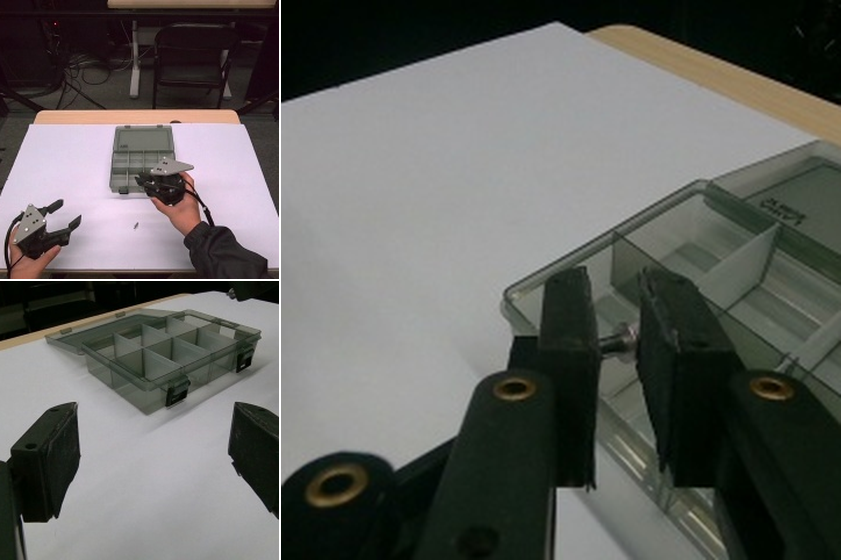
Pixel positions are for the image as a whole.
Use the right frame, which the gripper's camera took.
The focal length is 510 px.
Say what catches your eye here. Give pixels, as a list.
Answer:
- small screw (615, 342)

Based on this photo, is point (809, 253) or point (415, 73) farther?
point (415, 73)

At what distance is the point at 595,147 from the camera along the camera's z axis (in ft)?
1.195

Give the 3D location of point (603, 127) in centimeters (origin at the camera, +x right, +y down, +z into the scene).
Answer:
(3.3, -11.6, 38.5)

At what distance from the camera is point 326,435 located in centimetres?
21.4

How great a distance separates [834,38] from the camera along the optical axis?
1598 mm

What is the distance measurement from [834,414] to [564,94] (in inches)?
13.03

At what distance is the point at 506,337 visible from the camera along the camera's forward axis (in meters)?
0.248

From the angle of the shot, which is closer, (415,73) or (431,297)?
(431,297)

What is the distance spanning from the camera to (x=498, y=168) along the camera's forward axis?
0.349 meters

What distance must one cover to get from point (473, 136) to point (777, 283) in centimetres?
24.1

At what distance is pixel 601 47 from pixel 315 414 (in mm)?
416

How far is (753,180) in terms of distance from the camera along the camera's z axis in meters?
0.294

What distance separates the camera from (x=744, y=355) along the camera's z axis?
0.204 m

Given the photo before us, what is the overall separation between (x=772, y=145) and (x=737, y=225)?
0.451ft

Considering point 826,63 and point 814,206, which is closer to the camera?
point 814,206

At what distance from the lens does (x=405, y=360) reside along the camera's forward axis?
24.0 centimetres

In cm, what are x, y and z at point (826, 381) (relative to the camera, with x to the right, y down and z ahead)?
(11.8, 4.5, 22.2)
